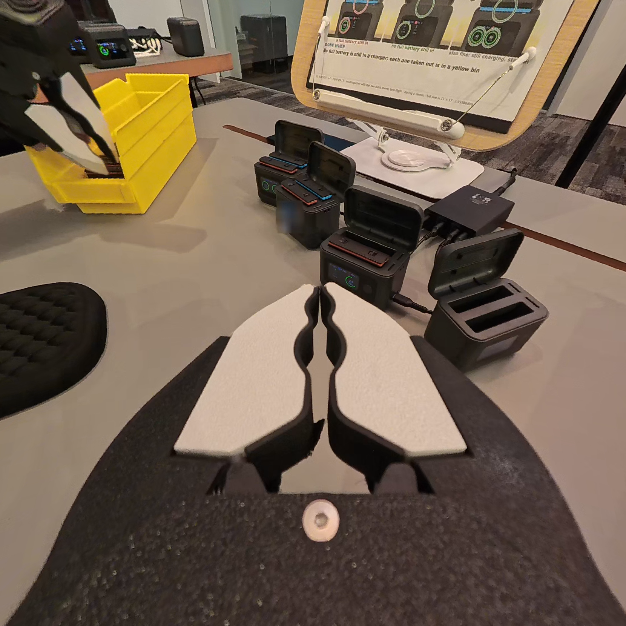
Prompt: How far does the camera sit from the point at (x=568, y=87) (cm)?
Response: 277.0 centimeters

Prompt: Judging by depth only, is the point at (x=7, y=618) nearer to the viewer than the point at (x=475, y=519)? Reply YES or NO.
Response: NO

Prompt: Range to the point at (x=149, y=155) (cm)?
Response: 40.8 centimeters

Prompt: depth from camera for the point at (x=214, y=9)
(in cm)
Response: 333.1 centimeters

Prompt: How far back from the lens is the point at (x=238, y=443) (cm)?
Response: 6.6 centimeters

